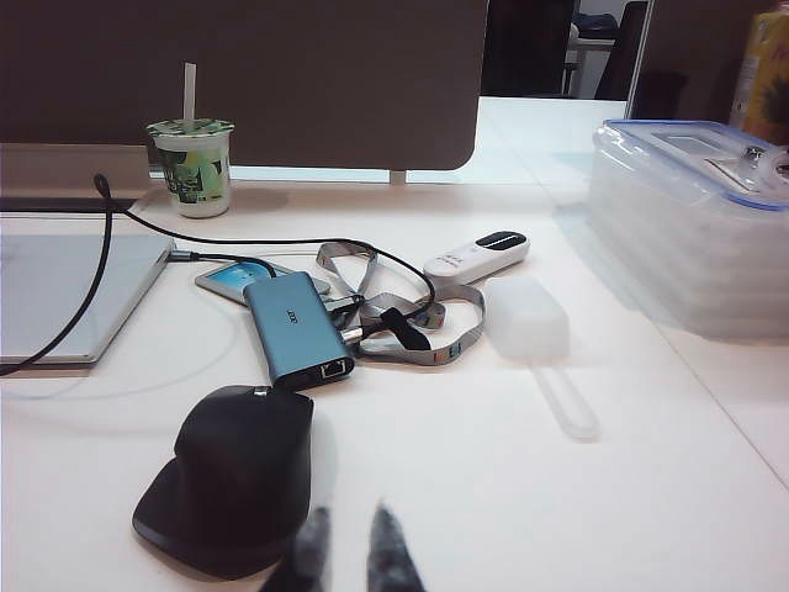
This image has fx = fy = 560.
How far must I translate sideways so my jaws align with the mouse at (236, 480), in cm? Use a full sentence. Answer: Lining my fingers up with the mouse at (236, 480) takes a sideways move of 6.9 cm to the left.
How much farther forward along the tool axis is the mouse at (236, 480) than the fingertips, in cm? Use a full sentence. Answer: Projected onto the approach axis, the distance from the fingertips to the mouse at (236, 480) comes to 11.0 cm.
